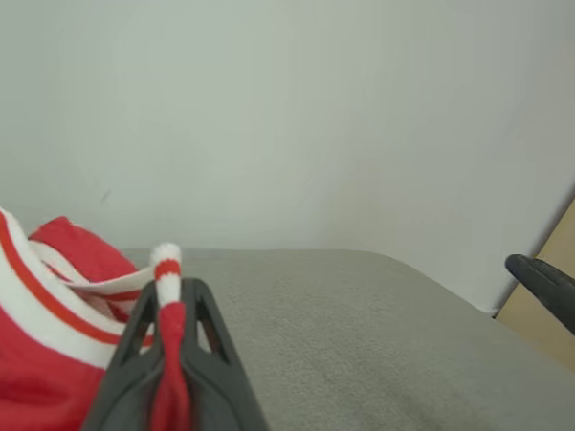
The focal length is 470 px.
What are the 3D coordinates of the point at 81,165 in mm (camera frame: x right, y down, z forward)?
(-245, -63, 530)

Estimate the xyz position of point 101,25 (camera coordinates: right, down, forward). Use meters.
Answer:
(-0.197, -0.208, 0.485)

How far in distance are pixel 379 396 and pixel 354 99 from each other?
0.520m

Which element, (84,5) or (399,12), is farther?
(399,12)

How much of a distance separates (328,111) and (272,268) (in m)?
0.322

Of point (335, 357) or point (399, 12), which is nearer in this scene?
point (335, 357)

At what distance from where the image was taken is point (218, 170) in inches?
26.56

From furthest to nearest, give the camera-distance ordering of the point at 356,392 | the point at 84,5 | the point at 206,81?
the point at 206,81 > the point at 84,5 > the point at 356,392

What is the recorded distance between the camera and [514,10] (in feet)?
3.022

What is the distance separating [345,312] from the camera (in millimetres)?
502

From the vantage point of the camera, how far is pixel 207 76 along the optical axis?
603 millimetres

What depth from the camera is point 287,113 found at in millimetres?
716

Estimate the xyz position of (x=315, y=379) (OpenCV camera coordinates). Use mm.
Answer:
(20, 124, 361)

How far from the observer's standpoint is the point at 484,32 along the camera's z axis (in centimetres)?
84.5

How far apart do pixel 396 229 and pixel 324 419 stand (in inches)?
26.81

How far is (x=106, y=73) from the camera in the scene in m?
0.508

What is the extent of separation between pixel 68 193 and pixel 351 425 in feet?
1.327

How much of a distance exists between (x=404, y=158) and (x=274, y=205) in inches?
9.95

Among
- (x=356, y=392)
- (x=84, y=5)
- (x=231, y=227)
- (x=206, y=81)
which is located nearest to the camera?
(x=356, y=392)

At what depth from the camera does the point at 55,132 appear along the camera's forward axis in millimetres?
492

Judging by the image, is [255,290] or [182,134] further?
[182,134]

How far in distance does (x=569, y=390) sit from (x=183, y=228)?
1.572 feet

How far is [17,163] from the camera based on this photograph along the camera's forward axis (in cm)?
47.5
